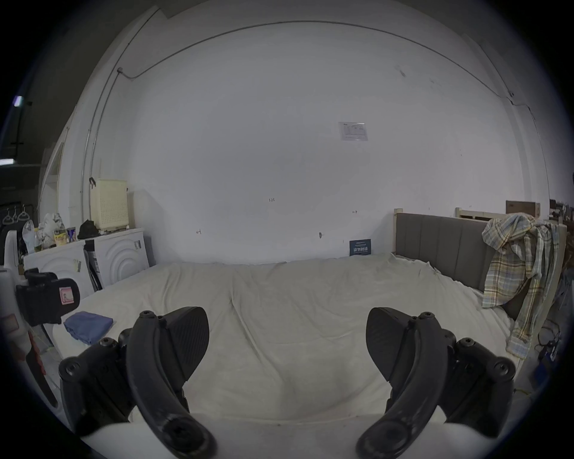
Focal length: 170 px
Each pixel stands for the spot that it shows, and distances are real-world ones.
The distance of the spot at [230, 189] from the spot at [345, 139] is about 0.964 meters.
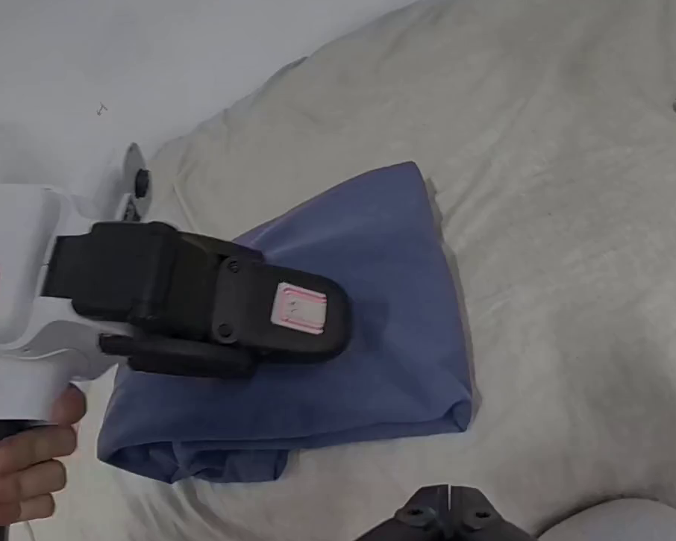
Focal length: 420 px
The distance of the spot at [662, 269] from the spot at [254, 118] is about 0.763 meters.
